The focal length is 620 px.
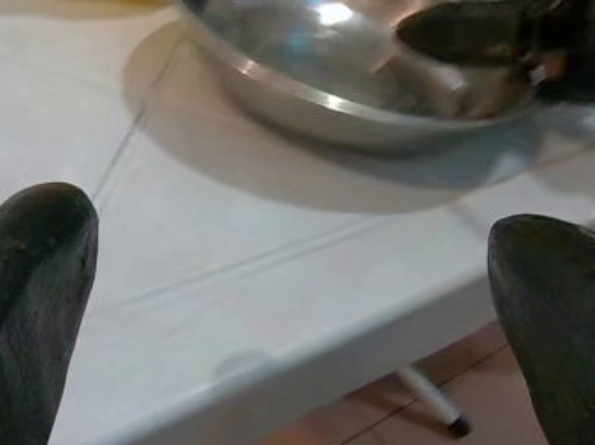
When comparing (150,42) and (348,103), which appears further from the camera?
(150,42)

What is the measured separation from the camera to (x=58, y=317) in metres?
0.08

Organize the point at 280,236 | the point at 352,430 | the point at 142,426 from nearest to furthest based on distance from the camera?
the point at 142,426, the point at 280,236, the point at 352,430

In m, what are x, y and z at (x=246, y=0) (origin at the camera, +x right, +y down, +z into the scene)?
(-0.025, -0.110, 0.296)

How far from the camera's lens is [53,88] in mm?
237

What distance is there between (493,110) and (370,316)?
0.374ft

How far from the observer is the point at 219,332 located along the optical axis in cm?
16.4

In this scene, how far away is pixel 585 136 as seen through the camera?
0.882 feet

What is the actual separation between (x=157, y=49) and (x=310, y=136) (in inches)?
3.51

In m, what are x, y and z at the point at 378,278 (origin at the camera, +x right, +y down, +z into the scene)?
(0.024, 0.017, 0.190)

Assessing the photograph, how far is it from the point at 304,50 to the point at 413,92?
0.06 m

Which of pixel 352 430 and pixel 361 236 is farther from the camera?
pixel 352 430

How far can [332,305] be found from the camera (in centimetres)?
17.9

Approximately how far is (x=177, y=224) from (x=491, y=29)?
0.16 meters

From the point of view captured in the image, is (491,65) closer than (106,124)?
No

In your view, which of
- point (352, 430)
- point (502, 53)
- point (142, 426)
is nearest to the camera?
point (142, 426)

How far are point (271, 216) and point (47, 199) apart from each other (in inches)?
4.66

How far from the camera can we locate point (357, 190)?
0.22 meters

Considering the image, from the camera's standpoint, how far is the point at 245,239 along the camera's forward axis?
0.632 ft

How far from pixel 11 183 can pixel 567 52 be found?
21.5 centimetres

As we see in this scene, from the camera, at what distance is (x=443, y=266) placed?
19.9 cm

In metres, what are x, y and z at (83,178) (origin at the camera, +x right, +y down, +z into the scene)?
(-0.071, -0.015, 0.200)

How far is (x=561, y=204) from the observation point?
0.763ft
